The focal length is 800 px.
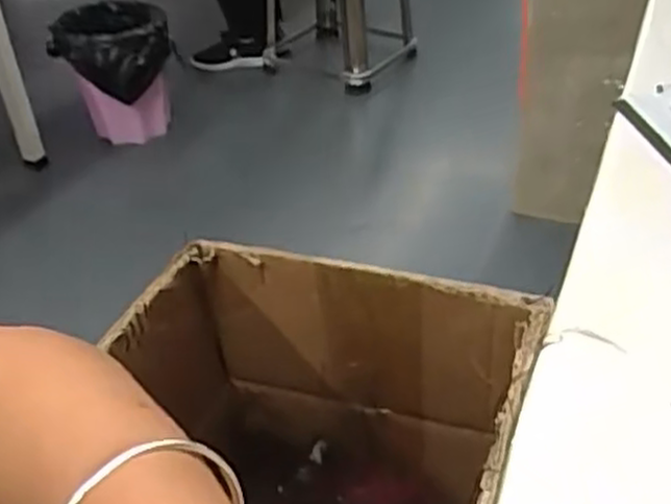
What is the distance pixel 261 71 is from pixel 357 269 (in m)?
1.715

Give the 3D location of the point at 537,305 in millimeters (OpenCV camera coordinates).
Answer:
(115, 30, 449)

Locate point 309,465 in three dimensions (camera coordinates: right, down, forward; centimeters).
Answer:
(-1.8, 15.7, 59.6)

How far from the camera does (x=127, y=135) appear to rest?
6.105ft

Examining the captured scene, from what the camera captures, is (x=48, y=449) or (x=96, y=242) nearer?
(x=48, y=449)

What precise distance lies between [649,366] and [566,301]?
53mm

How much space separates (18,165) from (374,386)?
150.1cm

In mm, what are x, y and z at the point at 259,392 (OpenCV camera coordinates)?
(-54, 102, 593)

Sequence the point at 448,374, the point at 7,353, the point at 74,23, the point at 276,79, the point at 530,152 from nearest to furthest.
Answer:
1. the point at 7,353
2. the point at 448,374
3. the point at 530,152
4. the point at 74,23
5. the point at 276,79

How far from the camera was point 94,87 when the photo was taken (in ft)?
5.857

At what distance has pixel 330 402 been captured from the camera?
1.887ft

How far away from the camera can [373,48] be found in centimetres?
227.1

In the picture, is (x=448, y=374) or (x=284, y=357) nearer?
(x=448, y=374)

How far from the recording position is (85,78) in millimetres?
1818

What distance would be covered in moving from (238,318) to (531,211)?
1.045 metres

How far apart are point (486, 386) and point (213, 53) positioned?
1868 mm

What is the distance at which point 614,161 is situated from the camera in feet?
1.623

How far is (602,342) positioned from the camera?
365 millimetres

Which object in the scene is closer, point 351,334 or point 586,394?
point 586,394

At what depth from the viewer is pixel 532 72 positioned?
1446 mm

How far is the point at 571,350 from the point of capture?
36.3 centimetres

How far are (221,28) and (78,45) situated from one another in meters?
0.498

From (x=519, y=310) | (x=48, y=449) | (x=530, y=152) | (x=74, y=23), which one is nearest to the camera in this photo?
(x=48, y=449)
